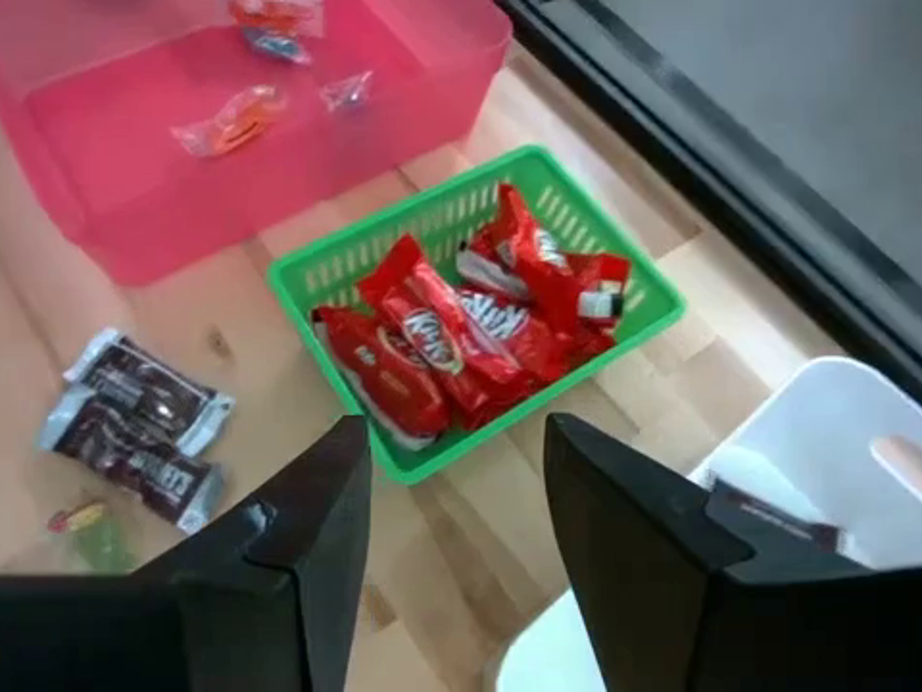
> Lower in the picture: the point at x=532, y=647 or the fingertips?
The point at x=532, y=647.
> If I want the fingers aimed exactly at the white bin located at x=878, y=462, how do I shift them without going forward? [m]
Right 0.178 m, then down 0.078 m.
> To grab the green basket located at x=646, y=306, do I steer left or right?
Right.
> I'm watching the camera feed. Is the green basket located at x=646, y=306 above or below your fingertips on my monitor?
Above.
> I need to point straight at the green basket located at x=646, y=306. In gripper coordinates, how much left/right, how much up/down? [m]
Right 0.095 m, then down 0.029 m.
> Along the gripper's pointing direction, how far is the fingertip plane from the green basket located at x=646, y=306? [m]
0.177 m.
